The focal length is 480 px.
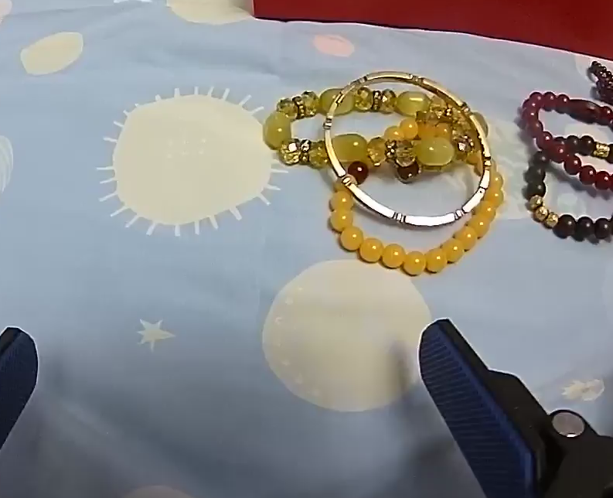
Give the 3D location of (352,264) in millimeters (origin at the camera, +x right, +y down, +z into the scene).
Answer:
(15, 5, 152)

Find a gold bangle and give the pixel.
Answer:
(408, 173)

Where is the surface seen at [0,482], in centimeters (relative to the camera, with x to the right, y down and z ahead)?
(-8.4, 7.2, 10.6)

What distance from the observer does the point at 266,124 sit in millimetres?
174

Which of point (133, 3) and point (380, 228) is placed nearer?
point (380, 228)

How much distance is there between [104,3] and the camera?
215 millimetres

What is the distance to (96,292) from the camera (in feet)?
0.46

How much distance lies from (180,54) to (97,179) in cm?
7.4

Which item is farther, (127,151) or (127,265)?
(127,151)

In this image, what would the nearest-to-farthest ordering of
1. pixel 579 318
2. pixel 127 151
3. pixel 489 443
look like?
pixel 489 443, pixel 579 318, pixel 127 151

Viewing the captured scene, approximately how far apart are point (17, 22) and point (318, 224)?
20.7 cm

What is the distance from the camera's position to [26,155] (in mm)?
165

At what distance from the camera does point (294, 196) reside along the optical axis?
0.16 m

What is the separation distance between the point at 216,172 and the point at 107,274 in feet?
0.17

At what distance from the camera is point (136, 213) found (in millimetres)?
156

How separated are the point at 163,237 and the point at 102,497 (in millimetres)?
85

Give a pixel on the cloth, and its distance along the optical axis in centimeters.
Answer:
(38, 181), 16.0 centimeters

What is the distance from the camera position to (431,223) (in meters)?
0.16

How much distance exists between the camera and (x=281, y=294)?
0.15 meters
